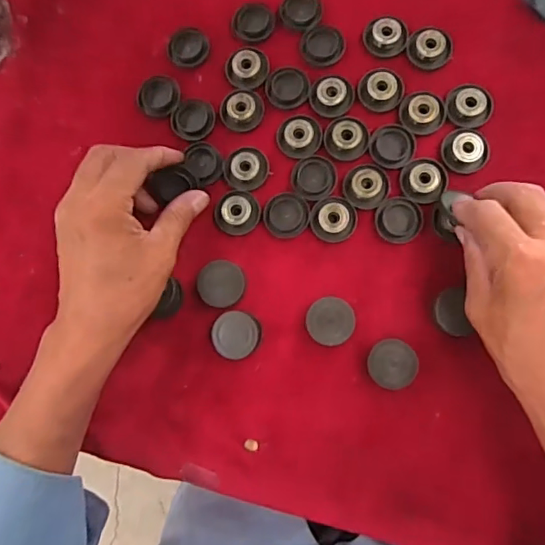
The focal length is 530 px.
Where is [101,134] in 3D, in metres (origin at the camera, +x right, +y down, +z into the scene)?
(-0.133, -0.109, 0.418)

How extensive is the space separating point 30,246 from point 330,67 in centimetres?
26.5

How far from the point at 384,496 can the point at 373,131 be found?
0.840 ft

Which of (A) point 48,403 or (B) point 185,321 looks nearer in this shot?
(A) point 48,403

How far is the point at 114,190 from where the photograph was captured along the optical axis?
1.103 feet

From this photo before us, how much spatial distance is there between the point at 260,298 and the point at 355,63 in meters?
0.19

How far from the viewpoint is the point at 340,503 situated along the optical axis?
369 millimetres

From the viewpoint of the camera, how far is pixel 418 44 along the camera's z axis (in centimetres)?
38.0

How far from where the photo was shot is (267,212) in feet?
1.27

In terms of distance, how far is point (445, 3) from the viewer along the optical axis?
397 millimetres

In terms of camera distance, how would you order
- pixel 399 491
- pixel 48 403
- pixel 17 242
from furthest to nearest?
pixel 17 242 > pixel 399 491 > pixel 48 403

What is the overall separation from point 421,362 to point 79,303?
22.8 cm

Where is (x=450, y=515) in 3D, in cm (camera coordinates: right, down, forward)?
(11.9, 16.1, 35.8)

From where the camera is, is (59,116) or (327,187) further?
(59,116)

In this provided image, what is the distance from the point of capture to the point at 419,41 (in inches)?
14.93

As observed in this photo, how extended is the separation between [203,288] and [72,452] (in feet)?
0.44

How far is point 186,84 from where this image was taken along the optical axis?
409 mm

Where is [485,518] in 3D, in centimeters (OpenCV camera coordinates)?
(14.2, 16.2, 35.4)

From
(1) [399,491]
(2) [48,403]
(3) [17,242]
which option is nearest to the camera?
(2) [48,403]

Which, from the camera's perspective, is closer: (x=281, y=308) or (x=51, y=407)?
(x=51, y=407)

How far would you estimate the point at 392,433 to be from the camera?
369mm

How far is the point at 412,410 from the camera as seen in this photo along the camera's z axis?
36.8 cm

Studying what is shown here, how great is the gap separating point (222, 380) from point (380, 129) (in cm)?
21.5
